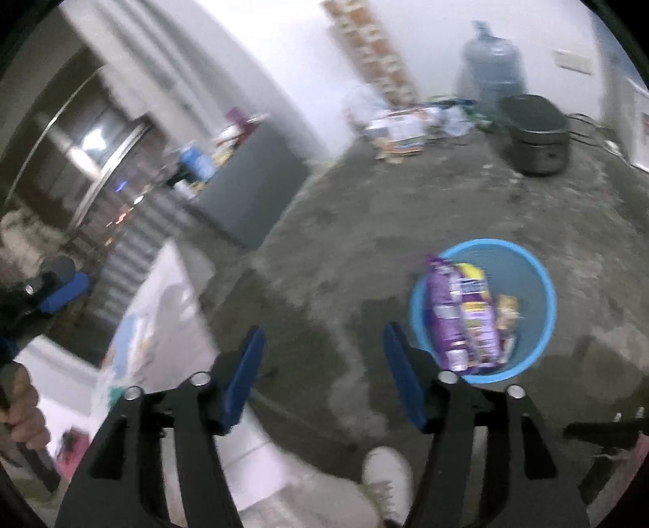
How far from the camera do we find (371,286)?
0.764 m

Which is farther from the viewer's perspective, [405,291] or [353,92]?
[353,92]

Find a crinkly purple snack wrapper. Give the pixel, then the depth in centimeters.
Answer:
[444, 308], 36.3 centimeters

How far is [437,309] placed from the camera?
37.2 cm

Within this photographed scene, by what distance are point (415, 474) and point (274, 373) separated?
0.556m

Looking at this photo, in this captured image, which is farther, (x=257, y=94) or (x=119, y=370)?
(x=257, y=94)

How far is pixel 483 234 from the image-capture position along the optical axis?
622 mm

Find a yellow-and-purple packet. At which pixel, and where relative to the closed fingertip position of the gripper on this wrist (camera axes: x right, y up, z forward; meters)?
[477, 312], offset (0.265, -0.038, 0.242)

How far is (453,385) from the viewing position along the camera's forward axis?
66 millimetres

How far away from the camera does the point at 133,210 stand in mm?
1877

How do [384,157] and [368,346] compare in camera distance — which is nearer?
[368,346]

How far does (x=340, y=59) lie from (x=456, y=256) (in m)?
1.337

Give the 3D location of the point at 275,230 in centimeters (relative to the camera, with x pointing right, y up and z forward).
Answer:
(-24.3, 19.8, 124.6)

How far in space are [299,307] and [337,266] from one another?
0.196 m

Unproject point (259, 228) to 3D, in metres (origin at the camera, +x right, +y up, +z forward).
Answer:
(-0.316, 0.205, 1.214)

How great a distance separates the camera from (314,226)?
107.8 cm

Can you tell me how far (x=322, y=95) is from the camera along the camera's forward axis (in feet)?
3.584

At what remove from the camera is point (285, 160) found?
1.208 m

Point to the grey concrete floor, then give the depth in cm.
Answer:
[325,252], 95.9 cm

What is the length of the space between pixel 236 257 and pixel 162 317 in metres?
1.036
